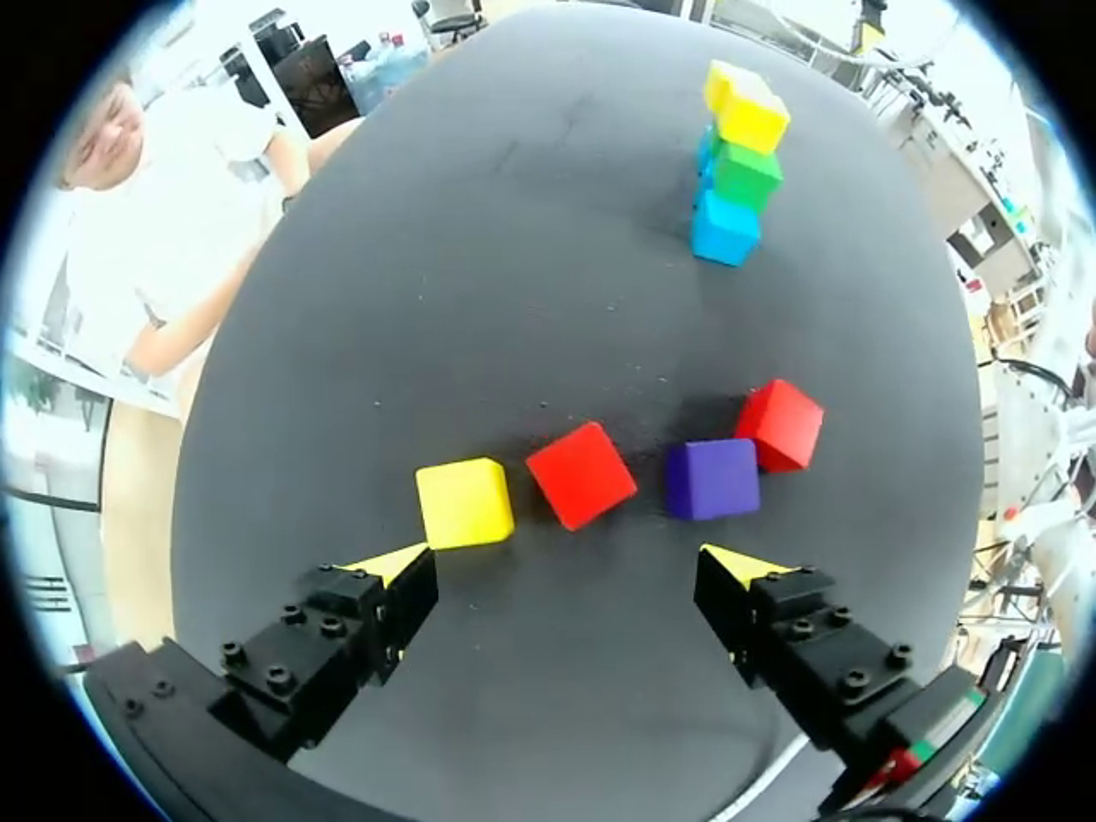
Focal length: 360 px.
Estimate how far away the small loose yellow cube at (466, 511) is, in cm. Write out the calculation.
Actual span ≈ 3.1 cm
Opposite edges: (458, 463), (472, 546)
Span in pixels = √((472 - 458)² + (546 - 463)²) = 84 px
Distance = focal length · actual span / span in pixels = 360 · 3.1 / 84 = 13.3 cm
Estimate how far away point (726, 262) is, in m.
0.182
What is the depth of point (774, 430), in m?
0.132
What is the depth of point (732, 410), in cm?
16.5
